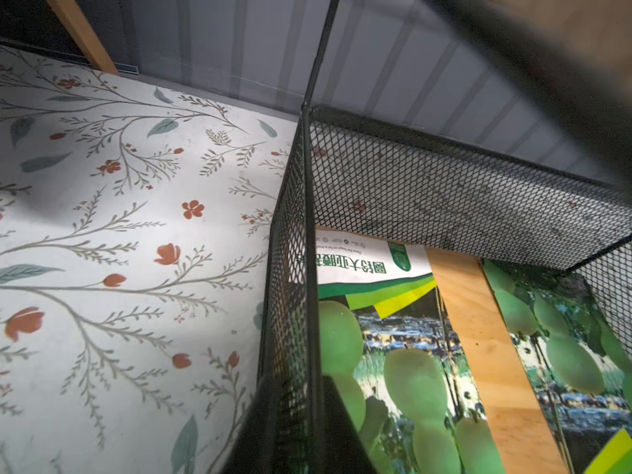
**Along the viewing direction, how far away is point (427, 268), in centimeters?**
approx. 19.8 centimeters

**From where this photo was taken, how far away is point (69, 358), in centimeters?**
approx. 12.3 centimeters

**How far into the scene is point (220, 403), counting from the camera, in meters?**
approx. 0.135 meters

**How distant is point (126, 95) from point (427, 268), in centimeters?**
approx. 30.4 centimeters

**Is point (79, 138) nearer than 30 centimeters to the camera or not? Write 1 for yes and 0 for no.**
1

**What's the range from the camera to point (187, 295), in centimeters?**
approx. 15.9 centimeters

